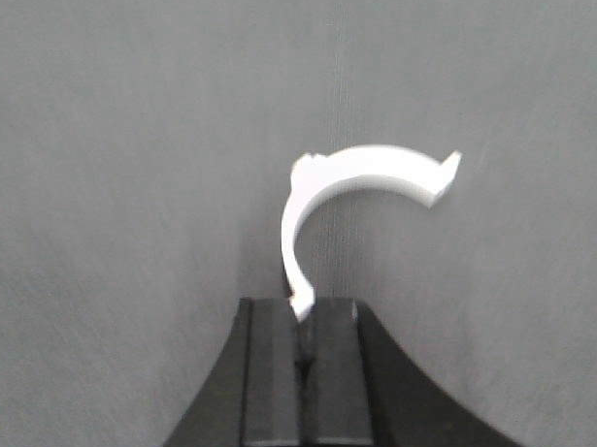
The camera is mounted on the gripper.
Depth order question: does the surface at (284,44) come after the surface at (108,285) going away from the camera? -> yes
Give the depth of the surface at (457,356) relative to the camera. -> 28.1 cm
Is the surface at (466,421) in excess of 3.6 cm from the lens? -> yes
